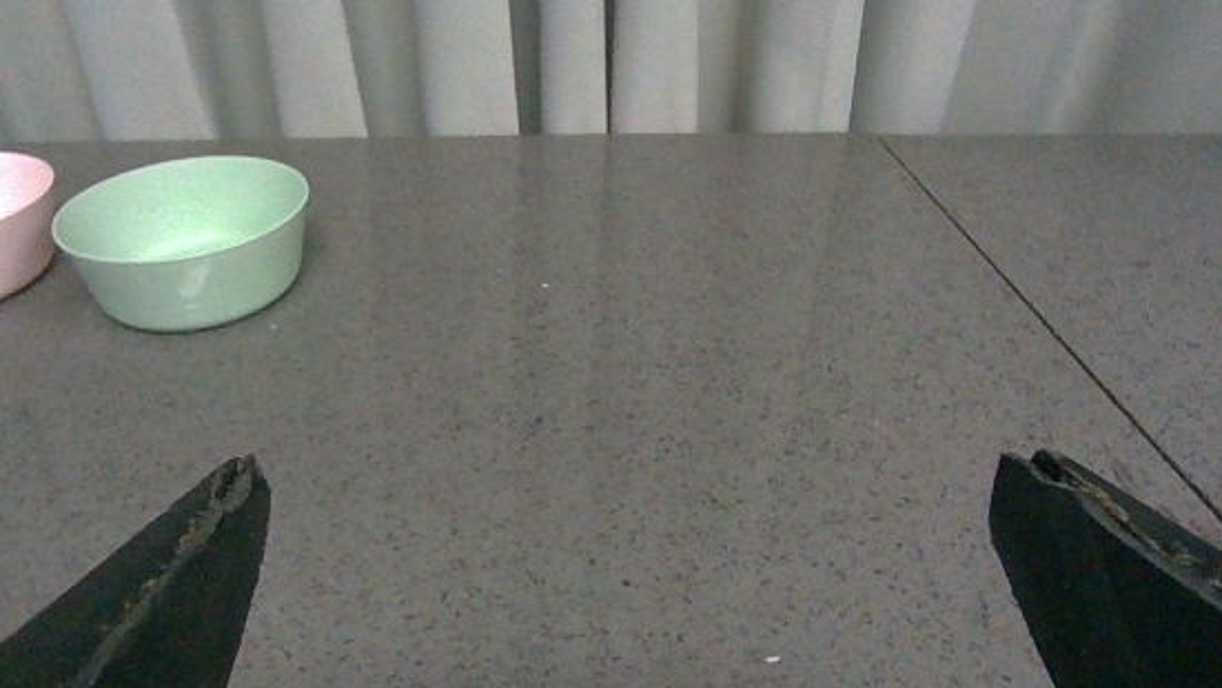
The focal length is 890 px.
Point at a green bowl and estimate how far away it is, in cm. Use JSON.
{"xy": [229, 249], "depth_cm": 39.1}
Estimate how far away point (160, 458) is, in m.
0.34
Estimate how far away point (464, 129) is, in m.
0.65
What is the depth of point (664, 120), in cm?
64.6
